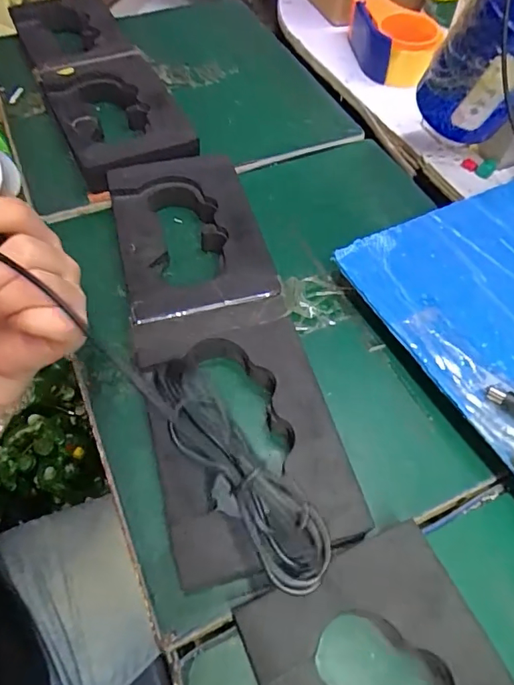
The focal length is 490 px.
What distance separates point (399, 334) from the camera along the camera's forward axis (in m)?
0.403

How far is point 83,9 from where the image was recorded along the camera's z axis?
0.724m

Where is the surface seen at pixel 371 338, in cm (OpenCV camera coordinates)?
(10.3, -0.4, 43.8)

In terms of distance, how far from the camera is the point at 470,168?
55.7 cm

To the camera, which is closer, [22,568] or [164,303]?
[164,303]

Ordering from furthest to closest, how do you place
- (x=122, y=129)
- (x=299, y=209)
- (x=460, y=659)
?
1. (x=122, y=129)
2. (x=299, y=209)
3. (x=460, y=659)

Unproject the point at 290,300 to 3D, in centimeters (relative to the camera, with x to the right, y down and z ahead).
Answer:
(3.0, -3.7, 43.3)

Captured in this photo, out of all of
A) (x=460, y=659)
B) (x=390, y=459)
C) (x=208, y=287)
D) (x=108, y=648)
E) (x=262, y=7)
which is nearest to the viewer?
(x=460, y=659)

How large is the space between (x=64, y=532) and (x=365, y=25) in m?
0.743

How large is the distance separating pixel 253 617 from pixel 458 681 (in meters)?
0.116

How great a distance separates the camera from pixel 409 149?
57.8 cm

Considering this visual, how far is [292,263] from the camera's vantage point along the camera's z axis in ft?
1.669

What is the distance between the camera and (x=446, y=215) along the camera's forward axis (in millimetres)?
474

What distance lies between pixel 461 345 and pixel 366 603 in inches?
8.20

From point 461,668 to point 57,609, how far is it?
0.367m

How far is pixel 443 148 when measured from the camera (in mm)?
582

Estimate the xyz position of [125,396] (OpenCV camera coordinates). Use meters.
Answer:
(-0.106, 0.044, 0.396)

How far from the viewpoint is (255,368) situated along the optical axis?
0.381 meters

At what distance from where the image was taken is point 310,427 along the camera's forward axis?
35.6 centimetres

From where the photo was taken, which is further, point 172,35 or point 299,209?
point 172,35

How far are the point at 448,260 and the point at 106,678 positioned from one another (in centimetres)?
50.8

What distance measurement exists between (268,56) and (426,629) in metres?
0.772

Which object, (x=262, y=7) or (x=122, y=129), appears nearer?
(x=122, y=129)
